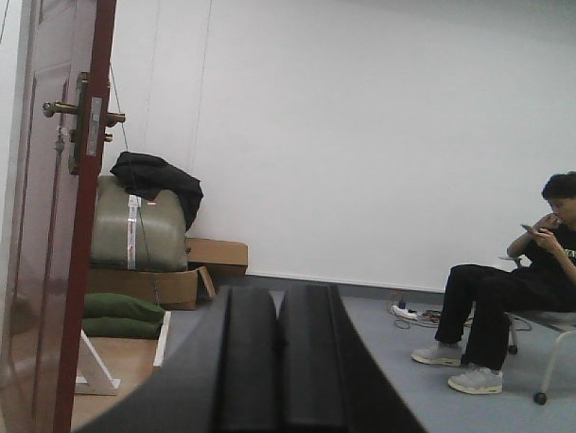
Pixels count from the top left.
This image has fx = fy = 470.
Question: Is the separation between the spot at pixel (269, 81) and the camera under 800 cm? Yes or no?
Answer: yes

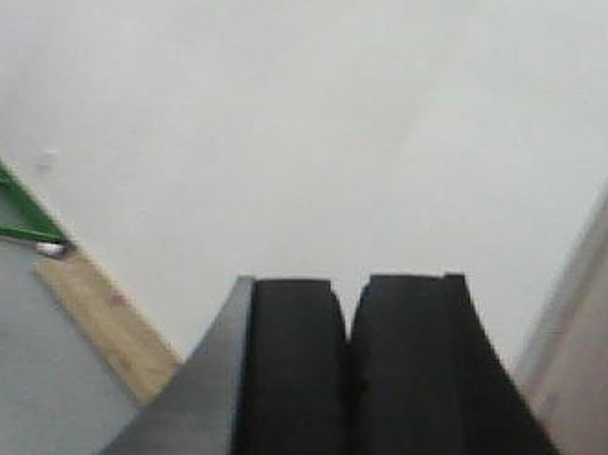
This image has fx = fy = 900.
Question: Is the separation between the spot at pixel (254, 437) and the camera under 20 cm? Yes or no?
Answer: yes

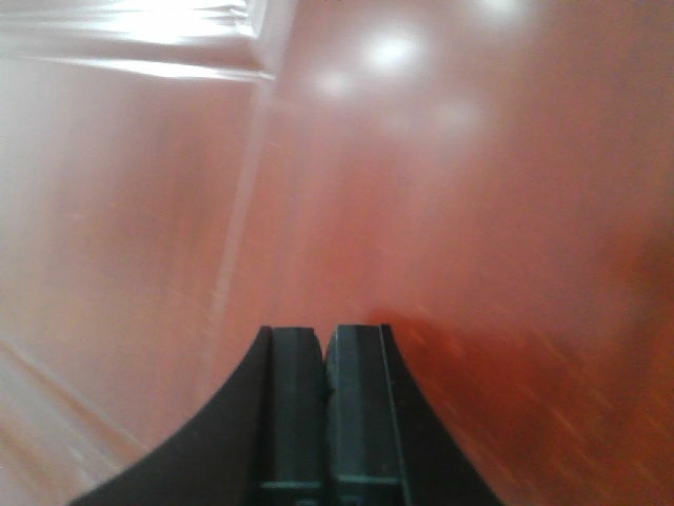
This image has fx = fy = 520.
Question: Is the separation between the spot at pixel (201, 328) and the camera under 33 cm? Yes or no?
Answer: yes

